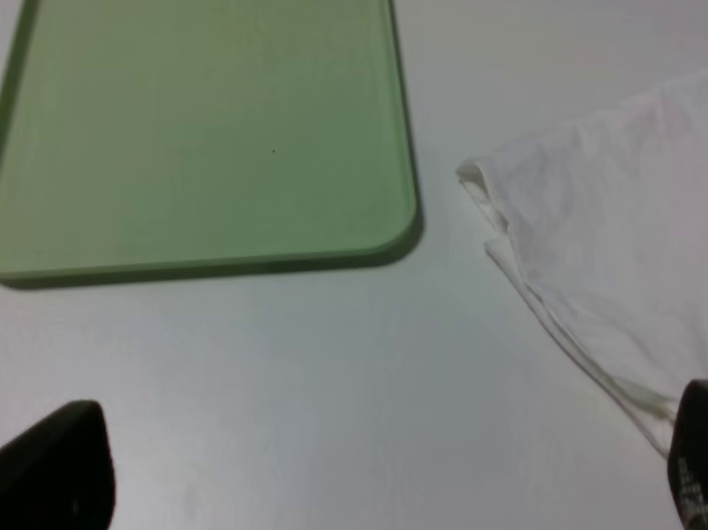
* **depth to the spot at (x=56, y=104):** 18.4 inches.
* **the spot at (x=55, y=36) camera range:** 19.7 inches.
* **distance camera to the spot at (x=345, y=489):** 13.8 inches.
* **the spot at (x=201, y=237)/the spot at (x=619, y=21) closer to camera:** The spot at (x=201, y=237).
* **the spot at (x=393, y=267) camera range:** 16.2 inches.
